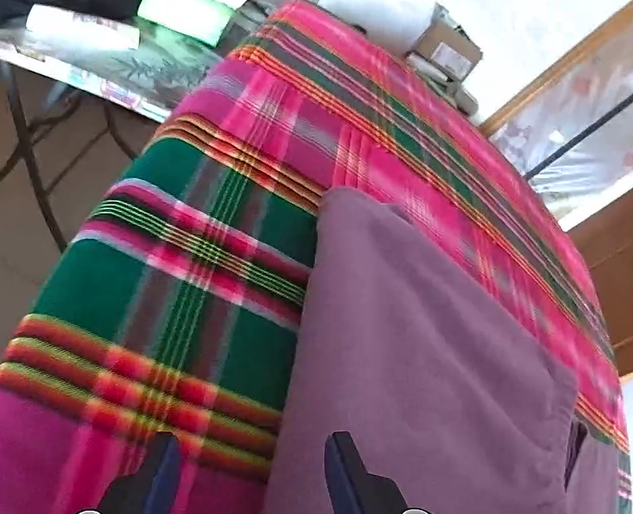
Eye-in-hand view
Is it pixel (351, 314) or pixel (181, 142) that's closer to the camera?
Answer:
pixel (351, 314)
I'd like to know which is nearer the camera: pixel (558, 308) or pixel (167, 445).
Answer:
pixel (167, 445)
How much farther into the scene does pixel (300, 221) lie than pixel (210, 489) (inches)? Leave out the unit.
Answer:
4.0
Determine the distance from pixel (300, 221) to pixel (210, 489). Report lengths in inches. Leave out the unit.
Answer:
5.7
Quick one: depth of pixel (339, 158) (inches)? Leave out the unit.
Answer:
11.2
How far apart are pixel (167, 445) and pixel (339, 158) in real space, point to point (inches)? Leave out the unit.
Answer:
9.2
